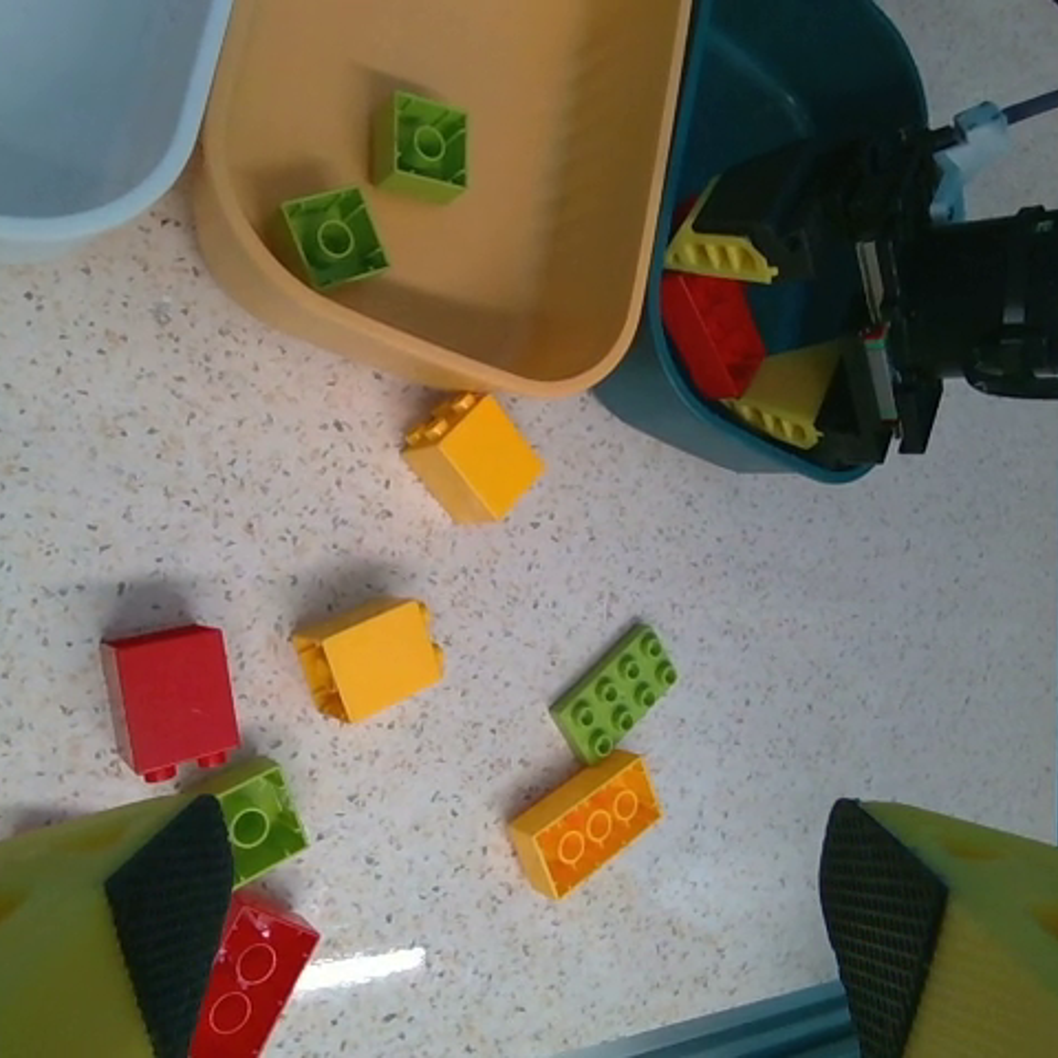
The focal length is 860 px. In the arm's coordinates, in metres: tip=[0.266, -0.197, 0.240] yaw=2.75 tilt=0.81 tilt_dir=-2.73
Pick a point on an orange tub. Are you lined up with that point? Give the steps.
Orange tub: pixel (536, 243)
Spot straight below the gripper: (138, 681)
Offset right in the image ~ 0.160 m
Offset up in the image ~ 0.179 m
Image right, in the arm's axes = (cos(yaw), sin(yaw)) = (cos(2.75), sin(2.75)) = (-0.924, 0.382)
Image up, in the arm's axes = (-sin(yaw), cos(yaw)) = (-0.382, -0.924)
Move = offset right * image right + offset up * image up = 0.160 * (-0.924, 0.382) + 0.179 * (-0.382, -0.924) = (-0.216, -0.104) m
Target = tip + move = (0.266, -0.197) + (-0.216, -0.104) = (0.050, -0.301) m
Distance to move = sqrt((-0.216)**2 + (-0.104)**2) = 0.240 m
Lined up (within 0.02 m)? 0.240 >= 0.02, so no
